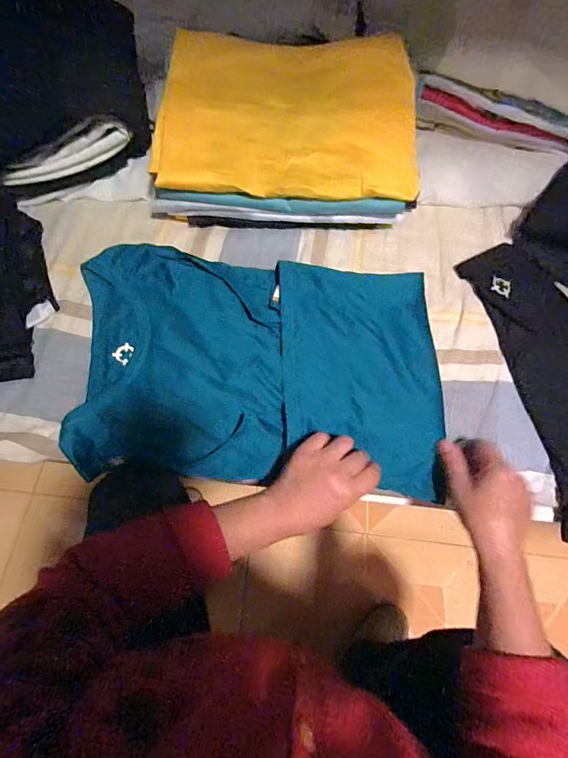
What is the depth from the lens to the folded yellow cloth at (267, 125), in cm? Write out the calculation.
Edges: (158, 112), (416, 119)
Real size parallel to the image plane ≈ 34.6 cm
Size in the image = √((416 − 158)² + (119 − 112)²) = 258 px
Focal length ≈ 380 px
Depth = focal length × real size ÷ size in the image = 380 × 34.6 ÷ 258 = 51.0 cm
